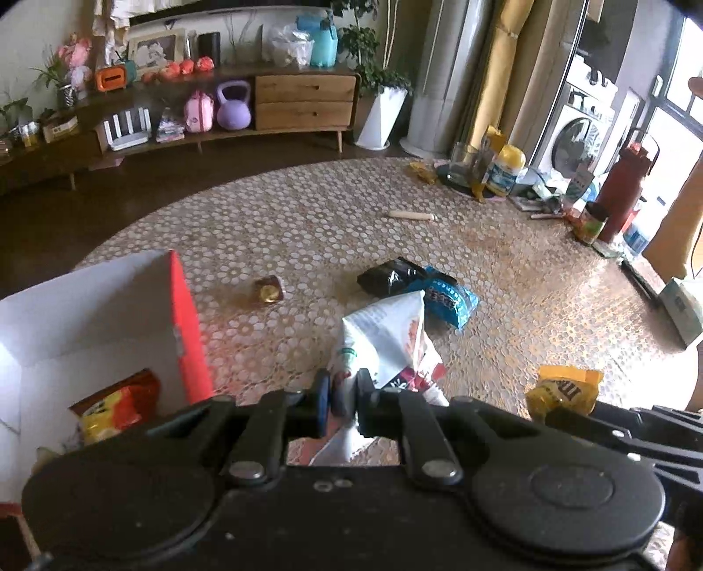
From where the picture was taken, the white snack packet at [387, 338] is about 19.0 cm away.
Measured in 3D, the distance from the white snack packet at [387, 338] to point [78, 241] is 155.7 cm.
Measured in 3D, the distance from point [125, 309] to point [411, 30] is 193.2 cm.
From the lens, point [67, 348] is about 28.9 cm away.
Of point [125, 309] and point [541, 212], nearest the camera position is point [125, 309].
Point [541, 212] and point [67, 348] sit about 89.6 cm from each other.
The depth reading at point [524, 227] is 58.0 cm.
